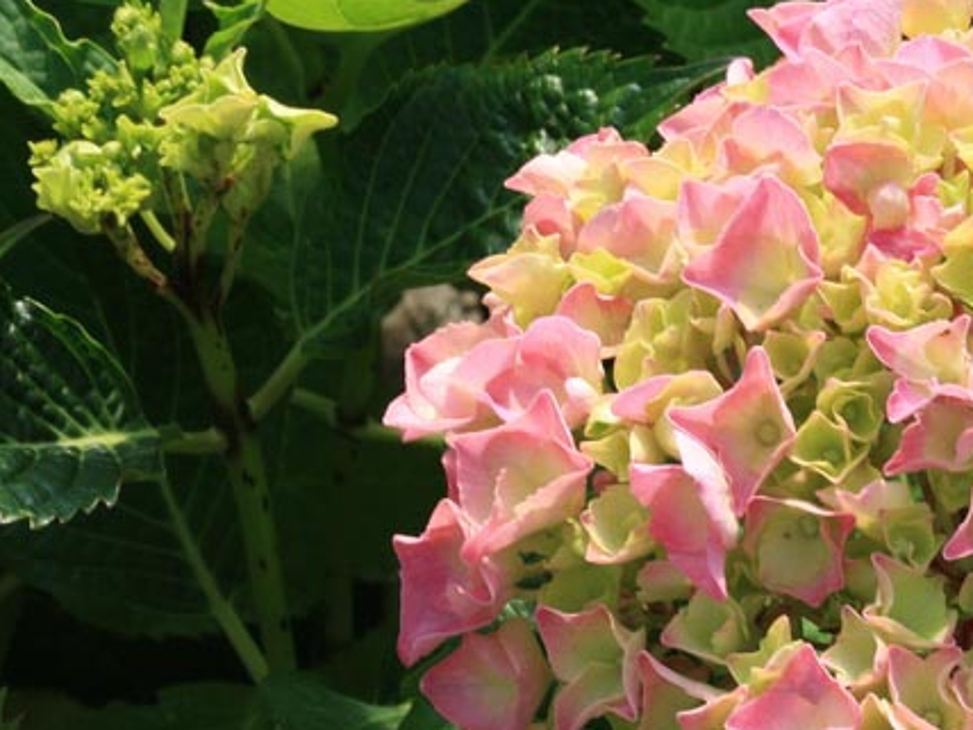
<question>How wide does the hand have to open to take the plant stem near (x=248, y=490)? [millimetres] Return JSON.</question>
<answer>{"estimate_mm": 6}</answer>
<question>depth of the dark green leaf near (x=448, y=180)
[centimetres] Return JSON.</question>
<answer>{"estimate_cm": 63.1}</answer>
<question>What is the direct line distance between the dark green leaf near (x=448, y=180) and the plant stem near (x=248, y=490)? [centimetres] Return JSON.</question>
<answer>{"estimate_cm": 5.8}</answer>
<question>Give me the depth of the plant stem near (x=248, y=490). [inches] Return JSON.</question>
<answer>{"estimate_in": 25.0}</answer>
